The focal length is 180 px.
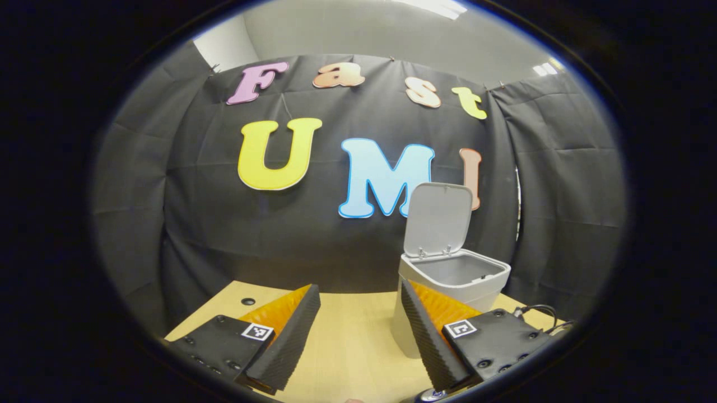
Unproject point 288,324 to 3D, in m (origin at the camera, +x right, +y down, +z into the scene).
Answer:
(-0.039, 0.077, 0.076)

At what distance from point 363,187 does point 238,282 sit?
30.00 inches

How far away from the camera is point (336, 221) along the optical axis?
2.274ft

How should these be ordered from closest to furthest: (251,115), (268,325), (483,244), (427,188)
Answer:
(268,325), (427,188), (251,115), (483,244)

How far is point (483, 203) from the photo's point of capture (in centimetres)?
77.5

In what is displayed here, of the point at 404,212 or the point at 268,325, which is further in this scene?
the point at 404,212

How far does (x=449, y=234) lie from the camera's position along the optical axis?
472 mm

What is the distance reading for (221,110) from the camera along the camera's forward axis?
0.58 metres

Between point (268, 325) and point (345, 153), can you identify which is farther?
point (345, 153)

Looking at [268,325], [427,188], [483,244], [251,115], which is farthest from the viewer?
[483,244]

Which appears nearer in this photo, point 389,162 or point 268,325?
point 268,325

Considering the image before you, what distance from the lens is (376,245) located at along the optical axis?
70.2 centimetres

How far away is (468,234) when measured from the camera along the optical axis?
2.488ft

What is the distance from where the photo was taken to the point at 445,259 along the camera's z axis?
17.61 inches

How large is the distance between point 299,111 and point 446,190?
0.69 meters

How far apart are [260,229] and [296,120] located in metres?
0.54

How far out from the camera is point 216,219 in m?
0.60

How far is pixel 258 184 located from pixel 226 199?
6.79 inches

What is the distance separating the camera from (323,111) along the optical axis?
68.0 cm

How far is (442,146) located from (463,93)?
0.58 m

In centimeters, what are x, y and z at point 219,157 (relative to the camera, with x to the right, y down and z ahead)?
(-60.3, -24.7, 59.7)

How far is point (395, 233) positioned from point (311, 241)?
0.34 metres

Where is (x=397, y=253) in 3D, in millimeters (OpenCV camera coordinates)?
(174, 226, 709)
